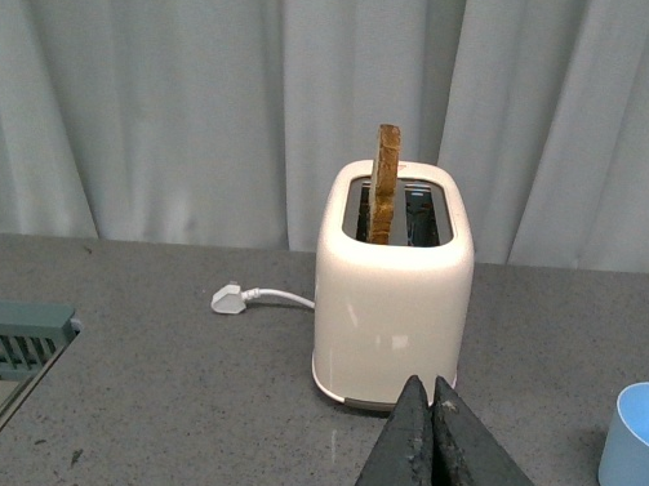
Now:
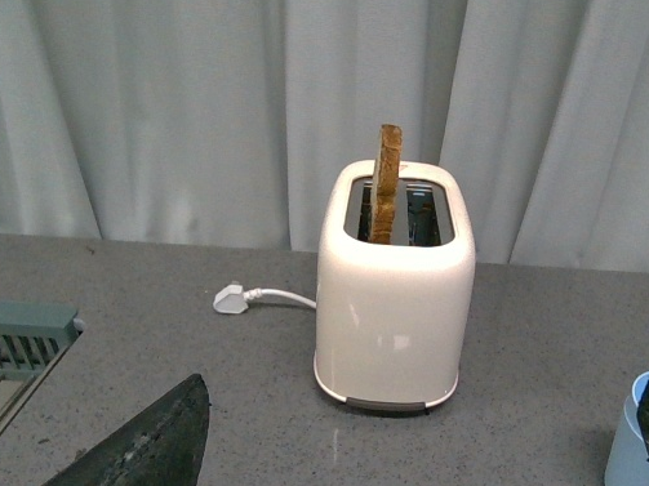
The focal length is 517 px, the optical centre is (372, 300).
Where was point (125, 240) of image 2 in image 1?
[123, 239]
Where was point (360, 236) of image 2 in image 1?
[358, 236]
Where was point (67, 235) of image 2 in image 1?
[64, 234]
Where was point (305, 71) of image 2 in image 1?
[303, 71]
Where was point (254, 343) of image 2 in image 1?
[252, 343]
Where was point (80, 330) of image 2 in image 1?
[77, 330]
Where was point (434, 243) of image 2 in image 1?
[432, 243]
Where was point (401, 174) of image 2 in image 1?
[400, 174]
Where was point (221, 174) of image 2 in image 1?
[219, 174]
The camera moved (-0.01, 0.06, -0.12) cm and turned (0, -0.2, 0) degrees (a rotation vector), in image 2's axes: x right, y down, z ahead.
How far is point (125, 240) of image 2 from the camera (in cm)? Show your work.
Match in image 1: (123, 239)
Lens distortion: small
With the camera's turn undone = (123, 239) rotated by (0, 0.2, 0) degrees = (125, 239)
Disparity in y = 239 - 240 = -1 px, too small to triangulate
Depth by eye ≈ 73.6 cm
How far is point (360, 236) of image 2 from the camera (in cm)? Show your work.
Match in image 1: (358, 236)
Lens distortion: small
With the camera's turn undone = (358, 236) rotated by (0, 0.2, 0) degrees = (360, 236)
Disparity in x = 360 - 360 = 0 px, too small to triangulate
Depth by eye ≈ 42.8 cm
